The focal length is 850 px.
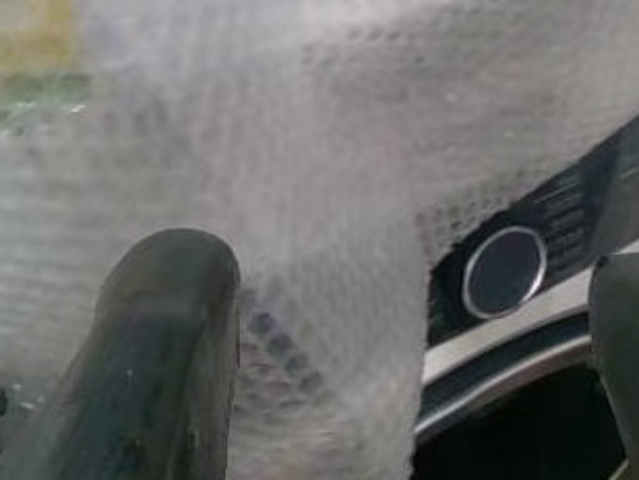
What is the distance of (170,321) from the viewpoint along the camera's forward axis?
7.7cm

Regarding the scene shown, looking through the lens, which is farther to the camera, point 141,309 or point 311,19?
point 311,19

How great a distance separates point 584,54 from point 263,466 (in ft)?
0.593

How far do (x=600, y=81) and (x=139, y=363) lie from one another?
0.924 feet

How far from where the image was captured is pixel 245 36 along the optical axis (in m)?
0.199

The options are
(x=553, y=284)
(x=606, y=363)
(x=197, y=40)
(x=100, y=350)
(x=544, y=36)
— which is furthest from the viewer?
(x=553, y=284)

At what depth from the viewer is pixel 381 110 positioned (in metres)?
0.265

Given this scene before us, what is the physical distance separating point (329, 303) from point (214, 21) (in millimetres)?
99

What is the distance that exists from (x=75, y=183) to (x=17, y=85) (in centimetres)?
2.5

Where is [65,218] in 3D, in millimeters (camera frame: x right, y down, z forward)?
(-57, -5, 190)

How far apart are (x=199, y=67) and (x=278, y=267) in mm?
63

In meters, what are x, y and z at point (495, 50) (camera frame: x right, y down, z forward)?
(0.058, -0.062, 0.269)

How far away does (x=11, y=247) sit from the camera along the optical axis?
19.8cm

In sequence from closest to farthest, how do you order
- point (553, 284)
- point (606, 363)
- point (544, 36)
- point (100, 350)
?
point (100, 350)
point (606, 363)
point (544, 36)
point (553, 284)

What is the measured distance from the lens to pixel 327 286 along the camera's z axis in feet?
0.833

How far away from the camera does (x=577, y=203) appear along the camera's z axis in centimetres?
41.7

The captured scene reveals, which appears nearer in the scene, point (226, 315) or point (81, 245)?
point (226, 315)

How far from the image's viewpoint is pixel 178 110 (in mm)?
188

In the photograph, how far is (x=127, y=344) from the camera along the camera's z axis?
7.3 centimetres

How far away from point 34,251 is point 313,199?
0.269 ft

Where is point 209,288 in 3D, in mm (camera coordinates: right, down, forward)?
(-11, 5, 85)

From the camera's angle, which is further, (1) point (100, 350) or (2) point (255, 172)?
(2) point (255, 172)

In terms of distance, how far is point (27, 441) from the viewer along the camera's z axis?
6.5 centimetres
